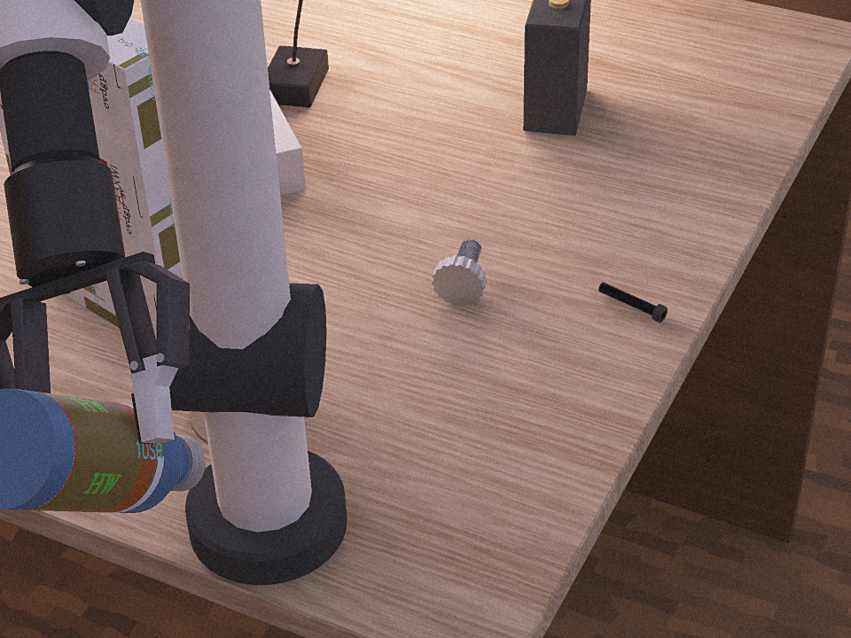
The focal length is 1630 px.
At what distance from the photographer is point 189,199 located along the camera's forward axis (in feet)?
3.396

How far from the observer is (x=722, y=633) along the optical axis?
7.388 feet

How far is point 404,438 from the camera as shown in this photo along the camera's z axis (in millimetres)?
1346

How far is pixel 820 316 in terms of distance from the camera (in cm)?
209.9

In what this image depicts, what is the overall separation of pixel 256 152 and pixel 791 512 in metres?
1.505

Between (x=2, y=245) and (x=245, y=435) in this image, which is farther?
(x=2, y=245)

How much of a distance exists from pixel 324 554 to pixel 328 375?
0.708ft

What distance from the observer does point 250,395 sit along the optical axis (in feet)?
3.669

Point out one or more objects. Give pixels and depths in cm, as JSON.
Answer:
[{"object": "bolt", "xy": [635, 302], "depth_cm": 145.4}]

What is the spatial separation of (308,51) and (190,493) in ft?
2.163

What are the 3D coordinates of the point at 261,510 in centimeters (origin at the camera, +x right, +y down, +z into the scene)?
(-12.2, 14.2, 121.0)

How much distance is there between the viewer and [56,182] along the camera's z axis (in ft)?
2.670

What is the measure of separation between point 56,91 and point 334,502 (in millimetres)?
501

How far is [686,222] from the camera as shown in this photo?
5.113 feet

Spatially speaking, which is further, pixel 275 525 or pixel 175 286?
pixel 275 525

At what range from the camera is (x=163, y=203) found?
1.329 meters

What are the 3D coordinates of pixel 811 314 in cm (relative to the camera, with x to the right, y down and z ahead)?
(49.7, -0.6, 210.3)

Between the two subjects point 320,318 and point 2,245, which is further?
point 2,245
